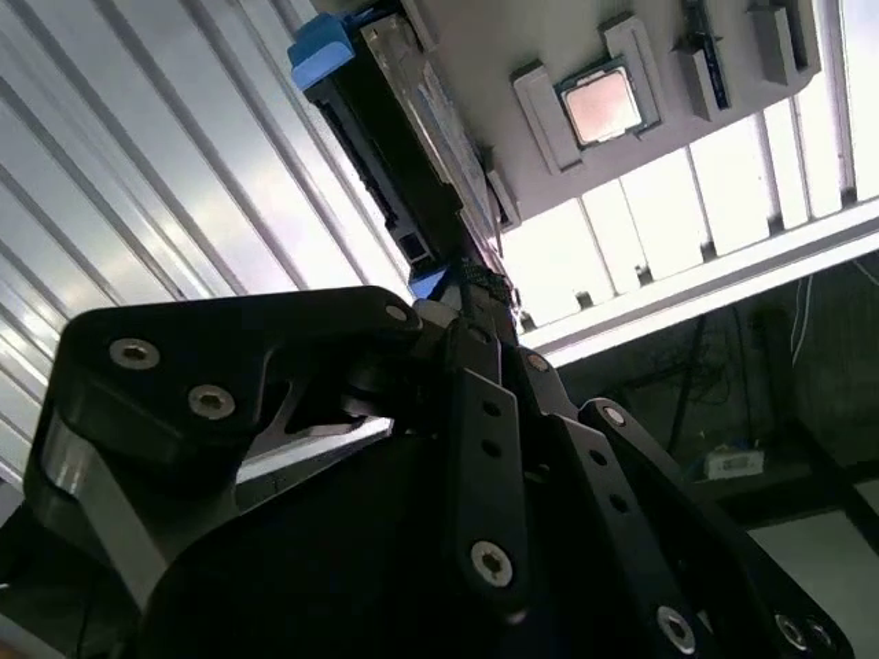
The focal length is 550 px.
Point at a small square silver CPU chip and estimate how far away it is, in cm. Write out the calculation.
Pixel: (599, 102)
Edge pixels: (569, 117), (634, 95)
Apparent size = √((634 - 569)² + (117 - 95)²) = 69 px
Real size ≈ 3.3 cm
Depth = focal length × real size / apparent size = 550 × 3.3 / 69 = 26.3 cm
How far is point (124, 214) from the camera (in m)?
0.333
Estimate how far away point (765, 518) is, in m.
1.637
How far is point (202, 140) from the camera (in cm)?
30.7
